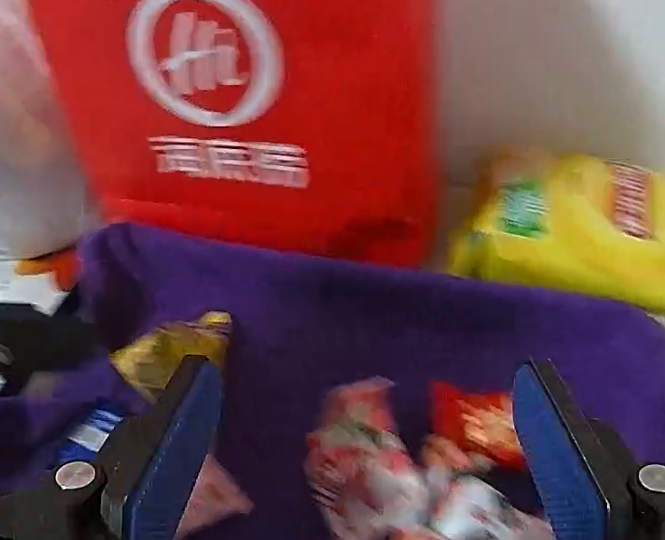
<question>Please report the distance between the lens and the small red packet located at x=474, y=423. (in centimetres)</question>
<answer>24.8 cm</answer>
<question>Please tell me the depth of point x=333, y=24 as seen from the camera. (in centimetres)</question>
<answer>23.0 cm</answer>
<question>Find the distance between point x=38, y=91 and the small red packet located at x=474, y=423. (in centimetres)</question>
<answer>35.2 cm</answer>
